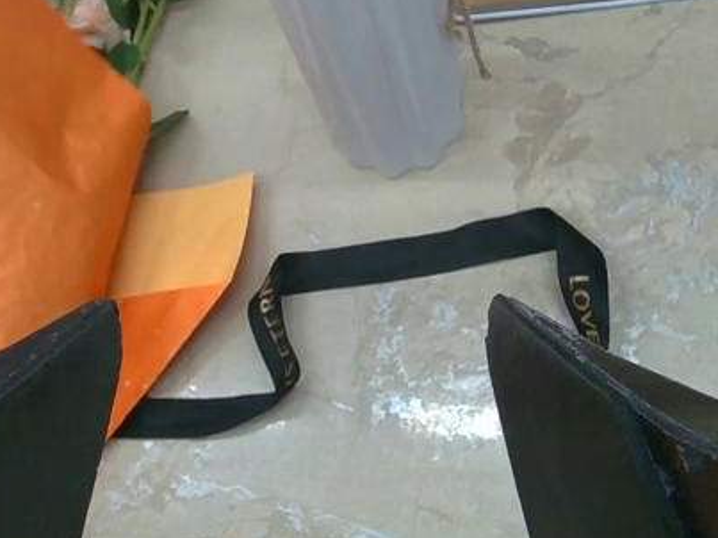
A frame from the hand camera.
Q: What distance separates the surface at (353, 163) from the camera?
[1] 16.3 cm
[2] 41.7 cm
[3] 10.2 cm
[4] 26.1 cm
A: [2]
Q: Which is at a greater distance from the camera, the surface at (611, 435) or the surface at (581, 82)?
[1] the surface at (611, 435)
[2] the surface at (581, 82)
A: [2]
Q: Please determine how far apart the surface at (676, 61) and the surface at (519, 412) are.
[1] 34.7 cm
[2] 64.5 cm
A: [1]
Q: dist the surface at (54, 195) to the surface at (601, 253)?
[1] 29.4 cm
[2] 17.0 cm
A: [1]
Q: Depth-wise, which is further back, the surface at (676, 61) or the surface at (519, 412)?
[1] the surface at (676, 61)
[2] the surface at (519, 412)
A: [1]
